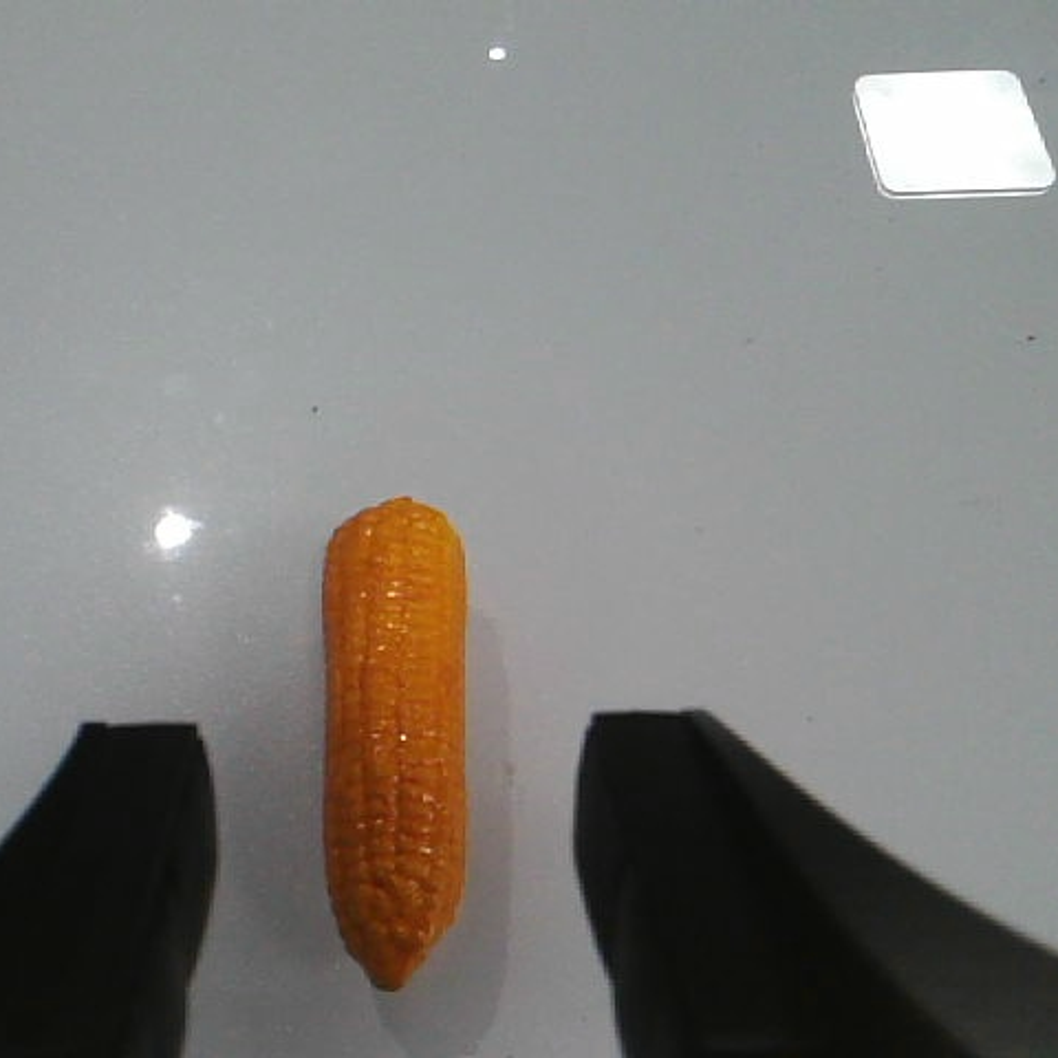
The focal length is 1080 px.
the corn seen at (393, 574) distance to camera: 31 cm
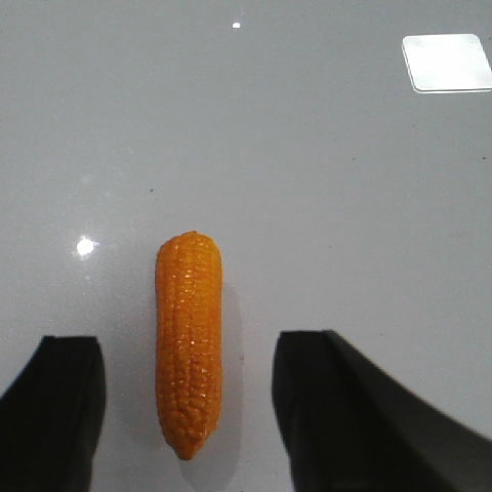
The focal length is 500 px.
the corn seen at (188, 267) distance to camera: 32 cm
